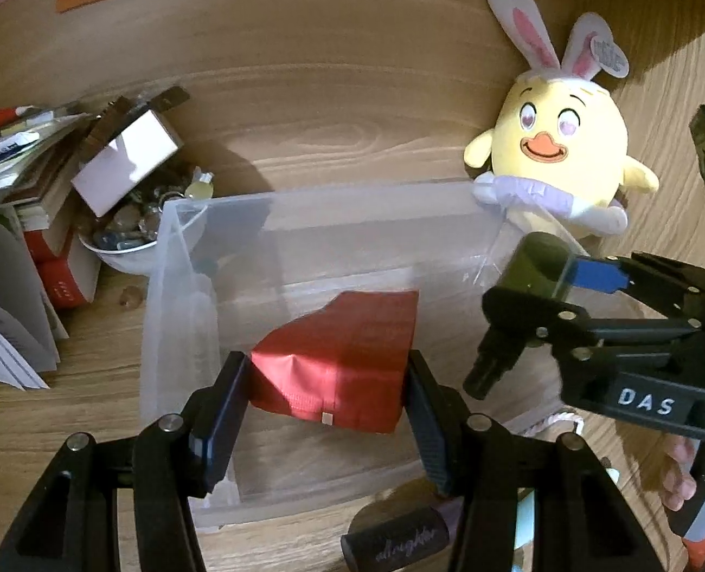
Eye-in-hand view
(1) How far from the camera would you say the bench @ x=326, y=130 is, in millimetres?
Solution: 281
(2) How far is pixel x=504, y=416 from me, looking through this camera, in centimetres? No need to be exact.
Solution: 18
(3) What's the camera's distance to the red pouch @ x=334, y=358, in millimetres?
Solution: 106
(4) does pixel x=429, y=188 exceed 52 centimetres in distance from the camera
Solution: no
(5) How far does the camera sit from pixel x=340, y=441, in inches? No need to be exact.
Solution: 7
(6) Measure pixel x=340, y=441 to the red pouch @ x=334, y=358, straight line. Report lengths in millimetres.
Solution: 84
